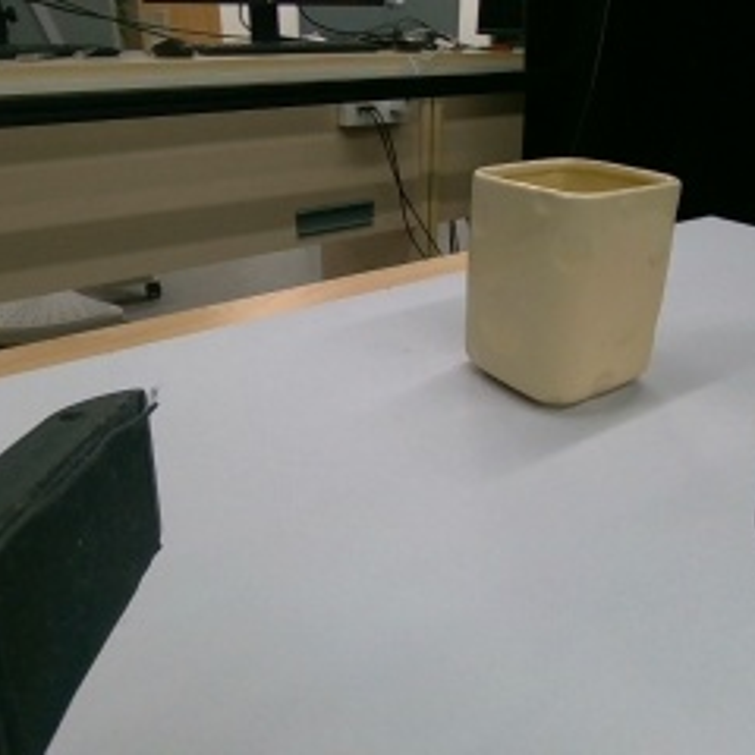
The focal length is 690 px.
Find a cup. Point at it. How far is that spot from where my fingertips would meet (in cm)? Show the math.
Where the fingertips would meet: at (445, 422), depth ≈ 11.4 cm
Cup: at (570, 275), depth ≈ 31.6 cm
Ahead = object depth - fingertip depth = 31.6 - 11.4 = 20.2 cm
Right of the fingertips ≈ 7.5 cm
Down from the fingertips ≈ -5.5 cm
Distance = √(ahead² + right² + down²) = √(20.2² + 7.5² + (-5.5)²) = 22.2 cm
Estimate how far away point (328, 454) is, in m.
0.32
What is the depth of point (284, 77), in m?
1.35
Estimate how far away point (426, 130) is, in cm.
164.6
